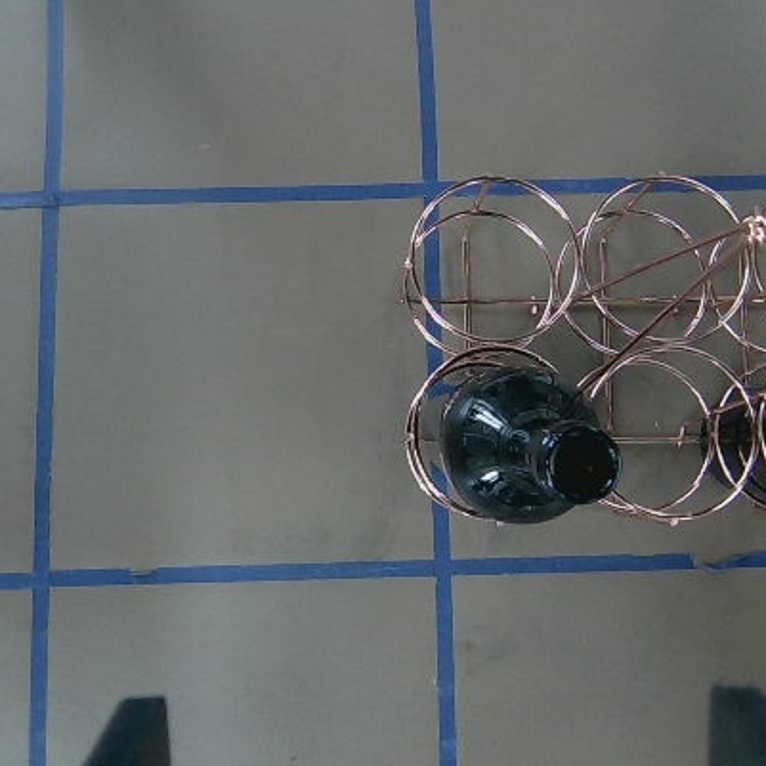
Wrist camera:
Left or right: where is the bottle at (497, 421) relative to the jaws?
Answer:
Right
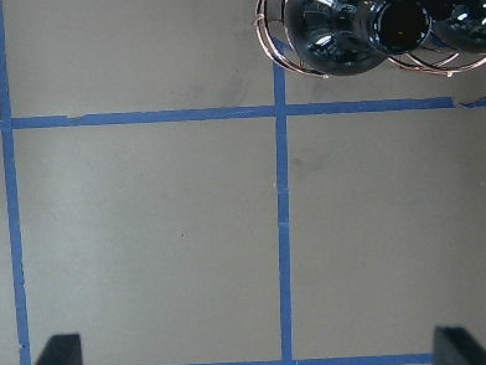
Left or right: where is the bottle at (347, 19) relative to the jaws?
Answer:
Right
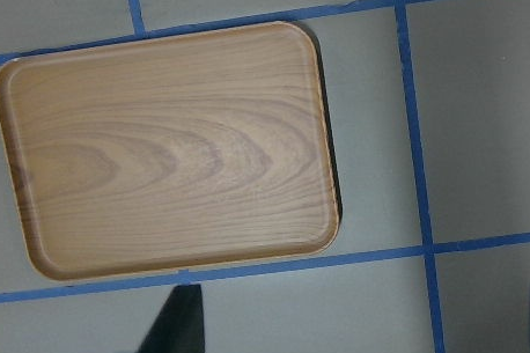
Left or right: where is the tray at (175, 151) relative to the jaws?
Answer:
Left
